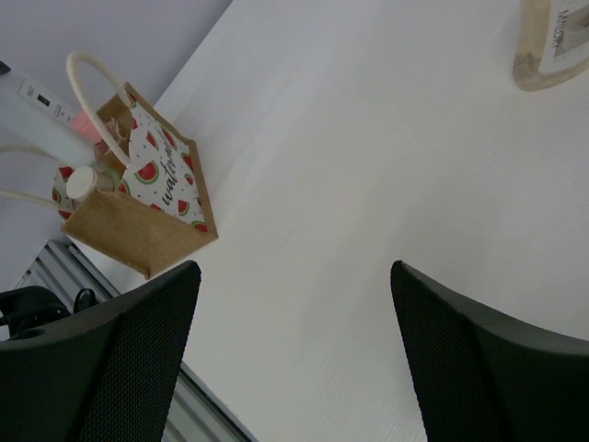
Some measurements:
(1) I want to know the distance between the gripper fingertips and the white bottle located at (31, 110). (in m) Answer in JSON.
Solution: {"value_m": 0.420}
